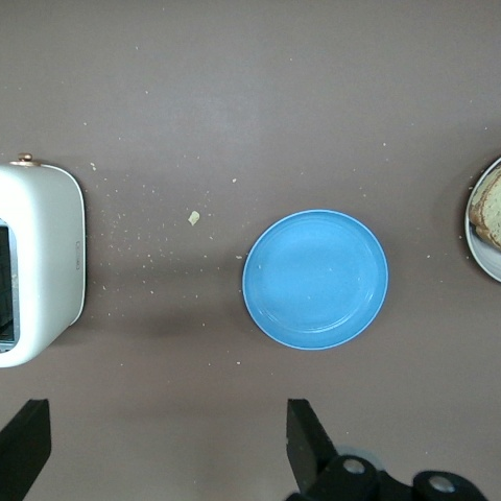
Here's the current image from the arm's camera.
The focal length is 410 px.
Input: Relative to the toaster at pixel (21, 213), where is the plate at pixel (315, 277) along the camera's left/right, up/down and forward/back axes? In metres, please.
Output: right: 0.348 metres, down: 0.074 metres, forward: 0.160 metres
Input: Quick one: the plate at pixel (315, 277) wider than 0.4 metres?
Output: no
